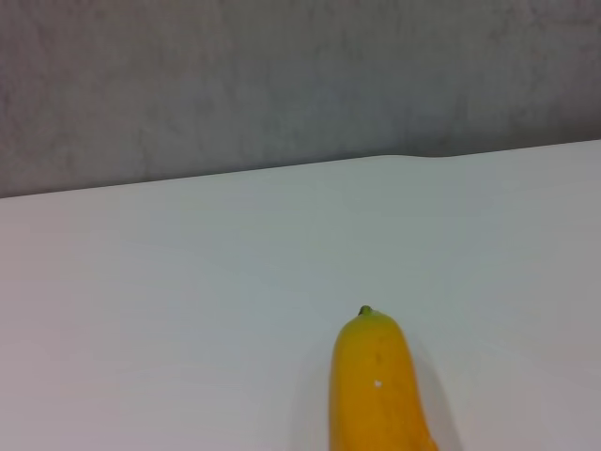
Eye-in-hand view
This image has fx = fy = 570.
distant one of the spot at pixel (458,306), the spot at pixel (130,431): the spot at pixel (458,306)
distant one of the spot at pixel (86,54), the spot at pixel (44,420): the spot at pixel (86,54)
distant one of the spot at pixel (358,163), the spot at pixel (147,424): the spot at pixel (358,163)
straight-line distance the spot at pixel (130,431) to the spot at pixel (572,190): 34.2 cm
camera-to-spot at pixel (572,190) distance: 42.2 cm
